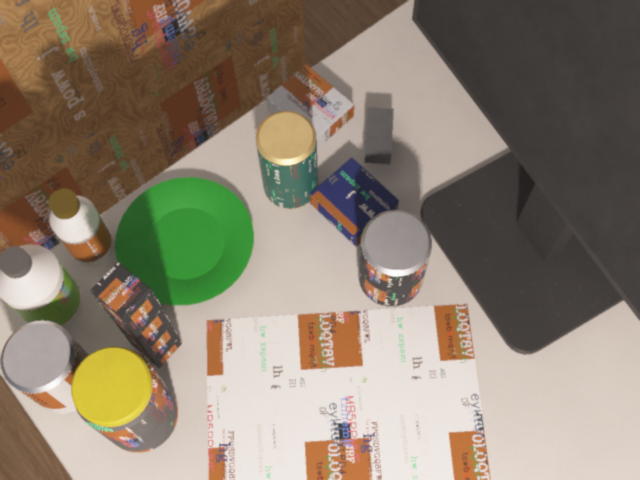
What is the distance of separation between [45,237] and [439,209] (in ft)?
3.053

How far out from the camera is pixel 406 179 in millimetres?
1066

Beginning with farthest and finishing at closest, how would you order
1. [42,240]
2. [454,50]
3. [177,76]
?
[42,240] > [177,76] > [454,50]

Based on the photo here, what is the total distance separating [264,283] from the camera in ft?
3.337

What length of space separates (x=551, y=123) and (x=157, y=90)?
0.918 metres

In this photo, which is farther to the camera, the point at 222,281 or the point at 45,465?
the point at 45,465

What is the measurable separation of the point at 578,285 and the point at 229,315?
0.397m

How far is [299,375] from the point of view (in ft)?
3.198

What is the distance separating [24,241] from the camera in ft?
5.413

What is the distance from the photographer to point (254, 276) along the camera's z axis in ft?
3.348

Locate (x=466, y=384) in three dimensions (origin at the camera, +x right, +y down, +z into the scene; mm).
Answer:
(161, 158, 968)

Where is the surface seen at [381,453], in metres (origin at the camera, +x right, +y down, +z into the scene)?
(0.066, 0.228, 0.941)

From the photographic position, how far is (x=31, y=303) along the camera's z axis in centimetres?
90.8

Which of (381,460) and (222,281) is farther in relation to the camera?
(222,281)

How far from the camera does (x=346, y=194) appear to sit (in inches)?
40.43

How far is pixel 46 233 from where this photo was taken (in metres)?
1.680

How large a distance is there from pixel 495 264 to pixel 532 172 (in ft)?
0.480
